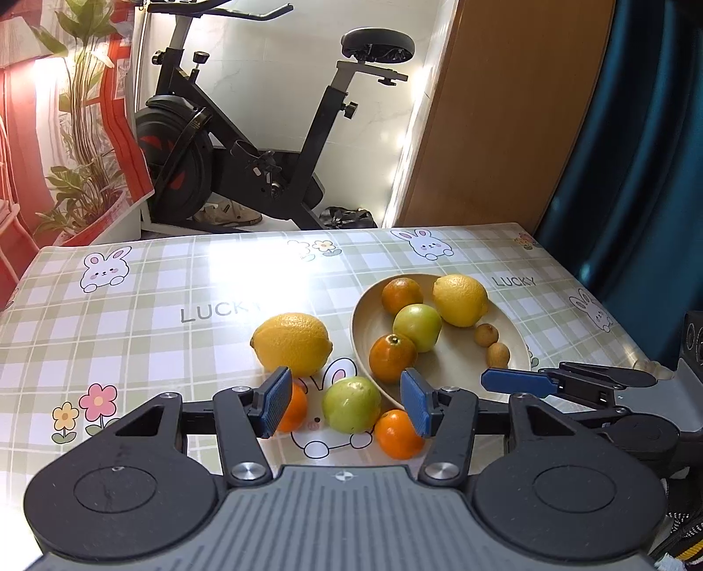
<question>Where in the image can you see a cream plate?</question>
<answer>(516, 359)</answer>
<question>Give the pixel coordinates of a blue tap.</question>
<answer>no blue tap visible</answer>
<question>Locate a lemon with one point.</question>
<answer>(460, 300)</answer>
<question>I'm trying to figure out if the wooden panel at (505, 114) or the spot at pixel (227, 167) is closer to the camera. Which?</question>
<answer>the wooden panel at (505, 114)</answer>
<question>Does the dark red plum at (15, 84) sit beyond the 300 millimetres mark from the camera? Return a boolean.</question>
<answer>no dark red plum visible</answer>
